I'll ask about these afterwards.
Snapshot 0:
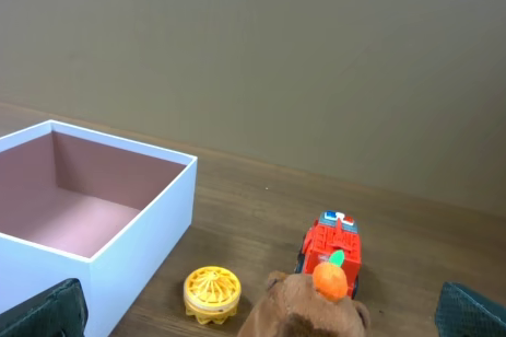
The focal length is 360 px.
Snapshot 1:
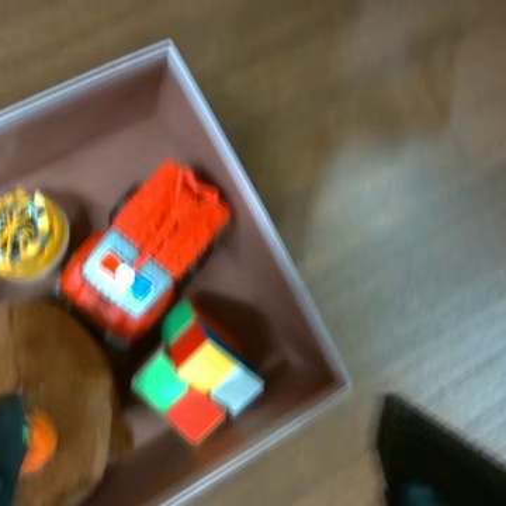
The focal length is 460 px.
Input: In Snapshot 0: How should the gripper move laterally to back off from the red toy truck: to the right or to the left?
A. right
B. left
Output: B. left
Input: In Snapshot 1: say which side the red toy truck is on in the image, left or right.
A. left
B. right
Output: A. left
